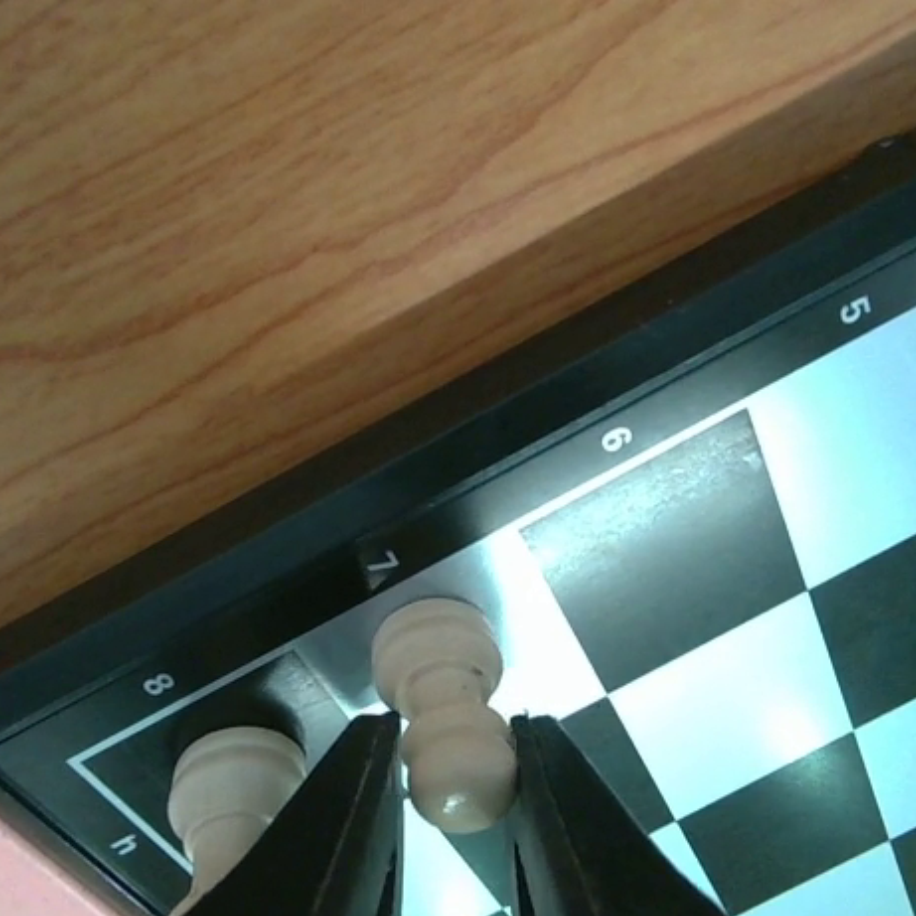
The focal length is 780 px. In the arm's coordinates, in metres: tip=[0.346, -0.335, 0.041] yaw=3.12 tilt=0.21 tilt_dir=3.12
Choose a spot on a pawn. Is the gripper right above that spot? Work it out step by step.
Pawn: at (434, 654)
Where the gripper would land: (440, 702)
Error right in the picture ≈ -0.002 m
Error up in the picture ≈ 0.014 m
Picture right, in the arm's axes = (cos(yaw), sin(yaw)) = (cos(3.12), sin(3.12)) = (-1.000, 0.022)
Picture up, in the arm's axes = (-sin(yaw), cos(yaw)) = (-0.022, -1.000)
Move = error right × picture right + error up × picture up = -0.002 × (-1.000, 0.022) + 0.014 × (-0.022, -1.000) = (0.002, -0.014) m
Target = tip + move = (0.346, -0.335) + (0.002, -0.014) = (0.348, -0.349) m
Distance to move = √(0.002² + (-0.014)²) = 0.014 m
Lined up (within 0.02 m)? 0.014 < 0.02, so yes
